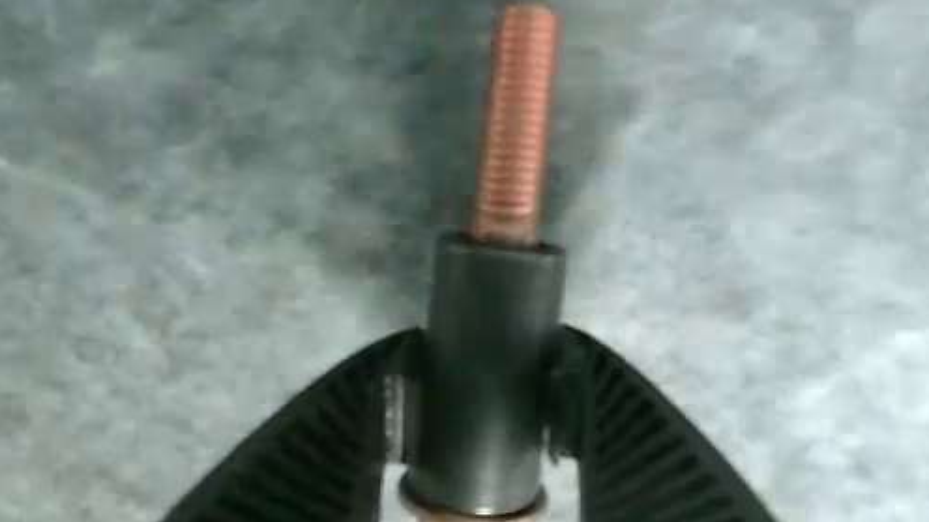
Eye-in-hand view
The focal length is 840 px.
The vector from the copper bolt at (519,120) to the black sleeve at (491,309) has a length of 0.027 metres.
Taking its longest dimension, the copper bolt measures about 0.034 metres.
